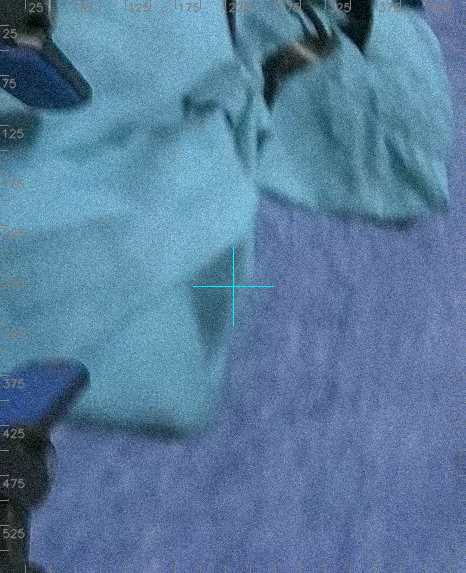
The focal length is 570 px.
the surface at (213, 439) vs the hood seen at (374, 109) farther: The hood seen at (374, 109).
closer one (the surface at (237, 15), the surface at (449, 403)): The surface at (237, 15).
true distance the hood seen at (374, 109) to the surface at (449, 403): 32.9 cm.
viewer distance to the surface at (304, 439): 36.9 cm.
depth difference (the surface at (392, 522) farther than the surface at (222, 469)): 13.9 cm.
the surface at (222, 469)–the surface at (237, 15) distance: 31.3 cm.
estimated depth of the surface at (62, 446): 23.8 cm.
